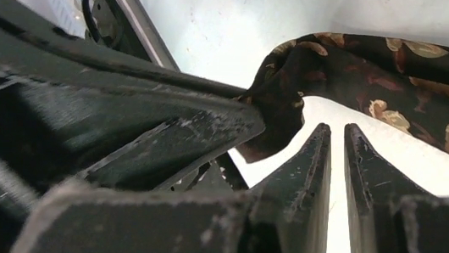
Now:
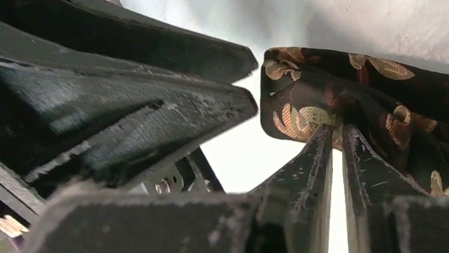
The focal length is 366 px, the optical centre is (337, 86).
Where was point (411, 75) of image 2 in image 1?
[444, 52]
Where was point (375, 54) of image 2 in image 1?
[411, 37]
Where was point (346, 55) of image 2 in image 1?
[383, 40]
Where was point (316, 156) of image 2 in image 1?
on the gripper
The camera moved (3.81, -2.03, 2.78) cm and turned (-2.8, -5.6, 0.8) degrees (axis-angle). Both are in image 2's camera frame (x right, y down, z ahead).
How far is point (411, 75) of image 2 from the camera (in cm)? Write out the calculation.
Match in image 1: (444, 52)
Lens distortion: small
With the camera's turn undone = (444, 52) rotated by (2.8, 5.6, -0.8) degrees = (484, 31)
Parallax in x = 484 - 411 = 73 px
Pixels from centre = 484 - 337 = 147 px
Depth = (focal length * move right - pixels from centre * move ahead) / parallax = (366 * 3.81 - 147 * 2.78) / 73 = (1394.46 - 408.66) / 73 = 985.8 / 73 = 13.5 cm
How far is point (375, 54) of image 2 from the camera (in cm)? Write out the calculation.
Match in image 1: (411, 37)
Lens distortion: small
With the camera's turn undone = (411, 37) rotated by (2.8, 5.6, -0.8) degrees = (449, 16)
Parallax in x = 449 - 375 = 74 px
Pixels from centre = 449 - 337 = 112 px
Depth = (focal length * move right - pixels from centre * move ahead) / parallax = (366 * 3.81 - 112 * 2.78) / 74 = (1394.46 - 311.36) / 74 = 1083.1 / 74 = 14.6 cm
